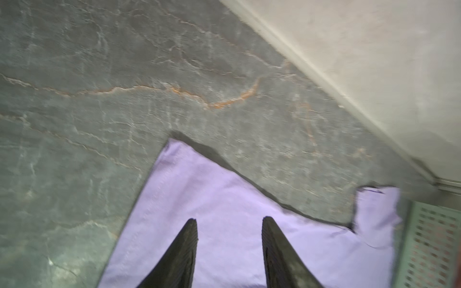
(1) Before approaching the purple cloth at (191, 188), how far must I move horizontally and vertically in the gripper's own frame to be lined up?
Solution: Left by 44 mm, down by 47 mm
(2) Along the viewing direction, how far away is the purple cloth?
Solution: 188 mm
